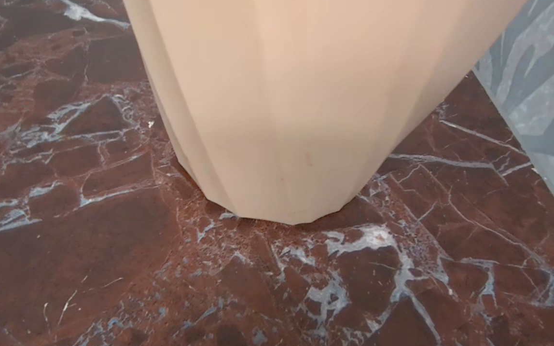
what is distance of pixel (x=526, y=100) to the camera
Give it in cm.
=> 40.0 cm.
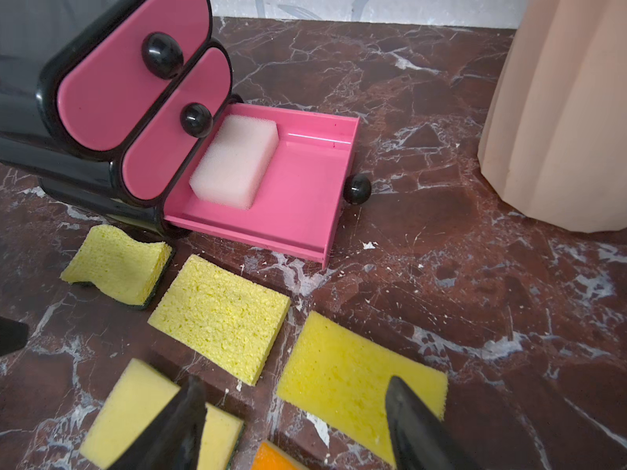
what is distance of pixel (x=252, y=125) to the camera
Give it in cm.
=> 32.8 cm.
